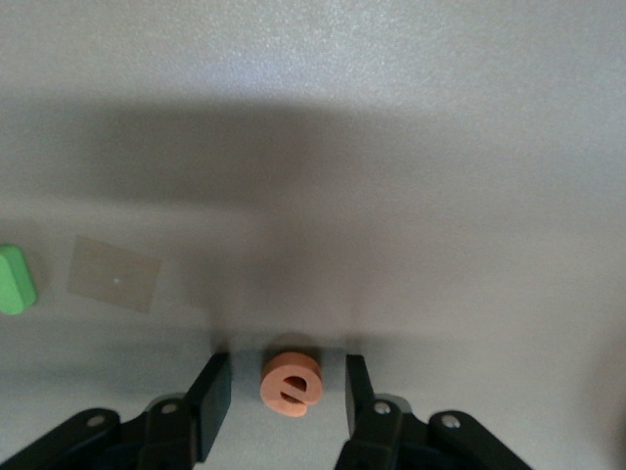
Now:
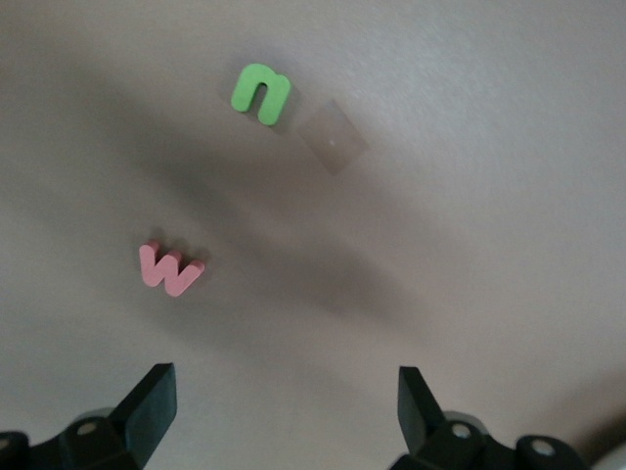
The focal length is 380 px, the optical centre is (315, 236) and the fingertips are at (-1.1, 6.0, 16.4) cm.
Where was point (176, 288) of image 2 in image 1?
out of view
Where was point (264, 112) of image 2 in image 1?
[3, 302]
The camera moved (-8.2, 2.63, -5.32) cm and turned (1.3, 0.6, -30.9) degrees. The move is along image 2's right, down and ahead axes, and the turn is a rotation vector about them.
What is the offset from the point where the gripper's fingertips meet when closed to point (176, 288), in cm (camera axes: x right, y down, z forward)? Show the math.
Same point in image 1: out of view, so can't triangulate
Depth ≈ 21.7 cm
Right of the camera = (x − centre x) × depth / focal length = (176 − 315) × 21.7 / 380 = -7.9 cm
Down from the camera = (y − centre y) × depth / focal length = (288 − 236) × 21.7 / 380 = 3.0 cm
Offset = (right, down, depth) − fingertips = (-7.9, 3.0, 21.7) − (-1.1, 6.0, 16.4) = (-6.8, -3.0, 5.3) cm
Is that point where the fingertips would close? no
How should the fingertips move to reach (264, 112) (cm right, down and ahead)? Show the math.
Same point in image 1: (3, 302)
Lens distortion: small
Corrected for the turn = (3, 302) rotated by (-1.3, -0.6, 30.9) degrees = (5, 139)
Parallax in x = 5 − 264 = -259 px
Pixels from centre = 5 − 315 = -310 px
Depth = (focal length × move right − pixels from centre × move ahead) / parallax = (380 × (-8.2) − (-310) × (-5.32)) / (-259) = (-3116 − 1649.2) / (-259) = -4765.2 / (-259) = 18.4 cm
Right of the camera = (x − centre x) × depth / focal length = (264 − 315) × 18.4 / 380 = -2.5 cm
Down from the camera = (y − centre y) × depth / focal length = (112 − 236) × 18.4 / 380 = -6.0 cm
Offset = (right, down, depth) − fingertips = (-2.5, -6.0, 18.4) − (-1.1, 6.0, 16.4) = (-1.4, -12.0, 2.0) cm
Is that point where the fingertips would close? no
